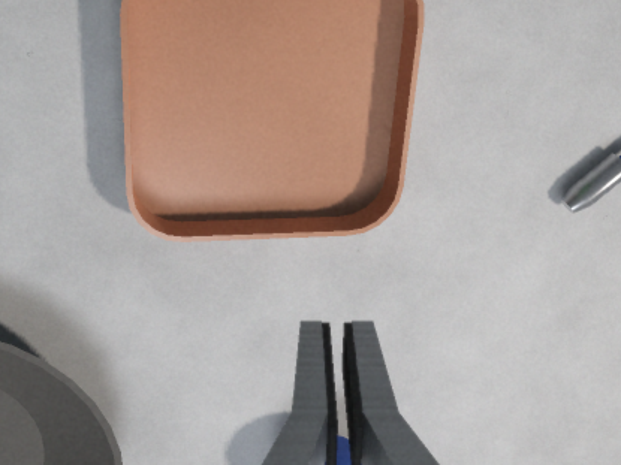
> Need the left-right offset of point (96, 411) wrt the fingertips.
Close to 0.083 m left.
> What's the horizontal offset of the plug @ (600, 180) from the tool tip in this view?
That's 0.119 m right.
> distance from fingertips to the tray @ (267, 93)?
approx 0.123 m
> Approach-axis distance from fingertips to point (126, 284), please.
Around 0.102 m to go.
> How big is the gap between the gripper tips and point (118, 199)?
I estimate 0.133 m.
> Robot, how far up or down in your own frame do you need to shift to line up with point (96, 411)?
Point (96, 411) is 0.101 m down.
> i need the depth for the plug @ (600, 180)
Maybe 0.283 m.
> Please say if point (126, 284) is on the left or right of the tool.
That's left.
